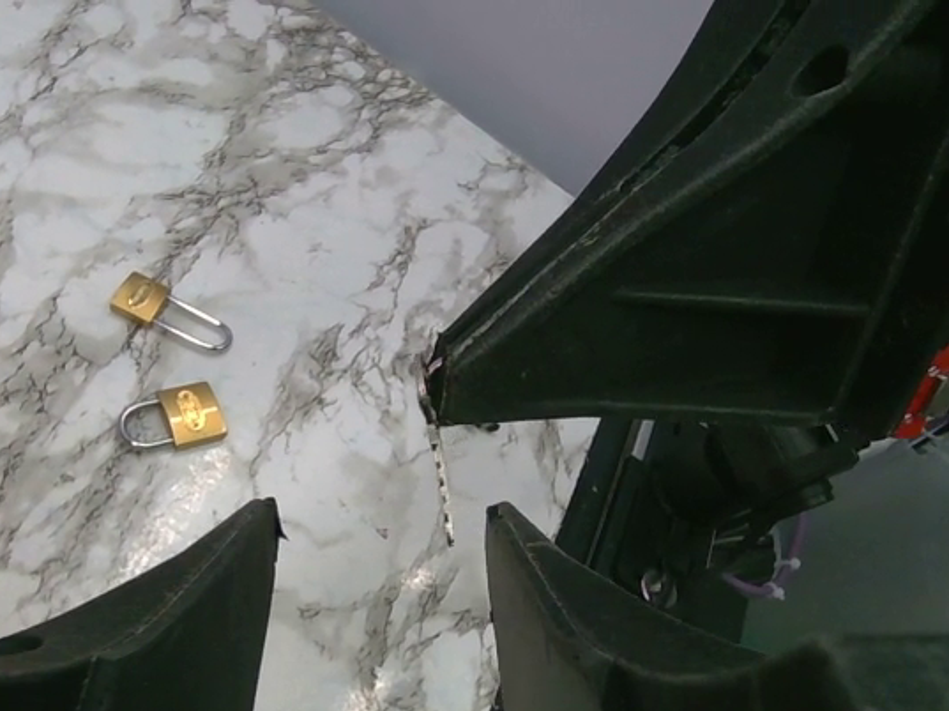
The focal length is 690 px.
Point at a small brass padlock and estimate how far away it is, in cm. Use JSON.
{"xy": [189, 407], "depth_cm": 40.5}
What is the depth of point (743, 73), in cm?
12.2
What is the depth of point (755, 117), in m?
0.113
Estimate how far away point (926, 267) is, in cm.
12.0
